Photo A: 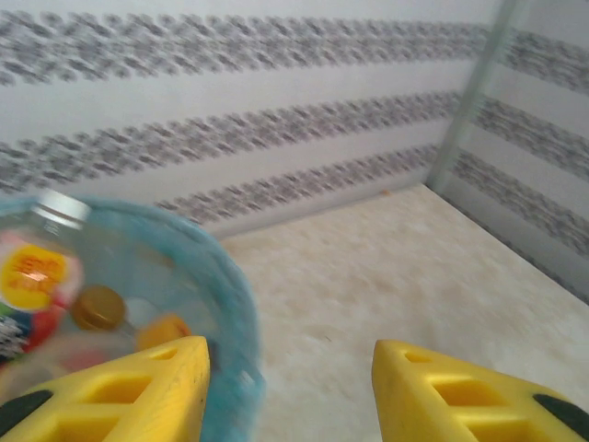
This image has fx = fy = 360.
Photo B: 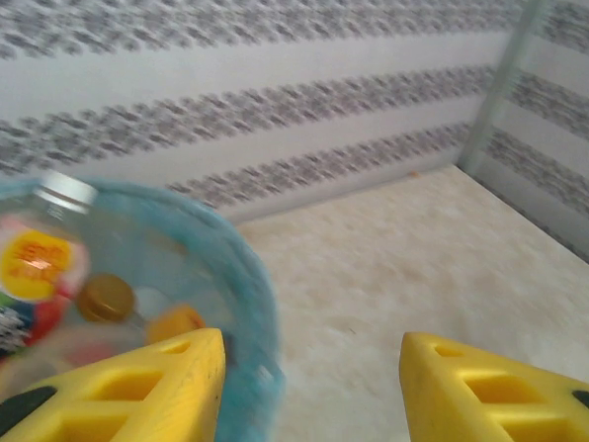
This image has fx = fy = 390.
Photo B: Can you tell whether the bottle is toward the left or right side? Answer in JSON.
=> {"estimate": "left"}
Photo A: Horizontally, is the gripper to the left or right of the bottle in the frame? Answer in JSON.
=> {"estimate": "right"}
